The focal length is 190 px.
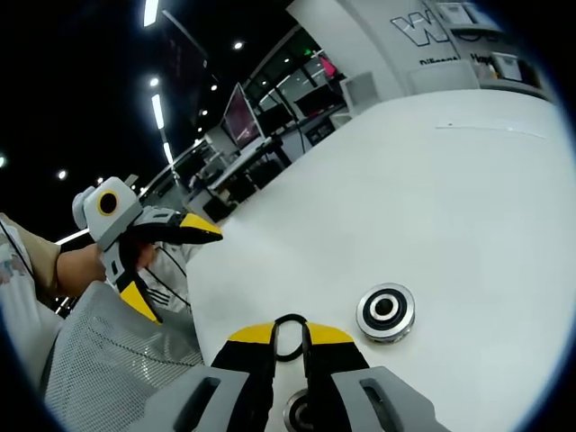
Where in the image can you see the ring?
(289, 319)

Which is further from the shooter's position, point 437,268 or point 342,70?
point 342,70

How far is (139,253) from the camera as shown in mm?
194

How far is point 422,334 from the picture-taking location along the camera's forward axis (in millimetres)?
91

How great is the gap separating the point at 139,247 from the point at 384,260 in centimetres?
28.7

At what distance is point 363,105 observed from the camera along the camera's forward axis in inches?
55.94

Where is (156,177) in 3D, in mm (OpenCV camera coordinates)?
(-3492, -1319, 3945)

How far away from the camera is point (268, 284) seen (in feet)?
0.732

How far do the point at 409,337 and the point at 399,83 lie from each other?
2.344 metres

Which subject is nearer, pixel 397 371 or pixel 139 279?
pixel 397 371

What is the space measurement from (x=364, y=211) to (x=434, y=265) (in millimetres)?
120

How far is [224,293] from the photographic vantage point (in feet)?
0.850

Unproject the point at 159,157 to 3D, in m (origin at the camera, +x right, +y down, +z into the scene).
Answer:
(-3.191, -1.746, 3.626)

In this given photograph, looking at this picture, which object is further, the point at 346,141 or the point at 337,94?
the point at 337,94

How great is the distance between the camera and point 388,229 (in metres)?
0.182

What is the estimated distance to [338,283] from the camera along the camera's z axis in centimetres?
16.9

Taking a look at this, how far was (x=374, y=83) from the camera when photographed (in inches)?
51.23

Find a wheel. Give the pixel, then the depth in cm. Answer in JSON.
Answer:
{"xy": [385, 311], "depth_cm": 10.4}

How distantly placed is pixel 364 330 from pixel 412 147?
1.084 ft
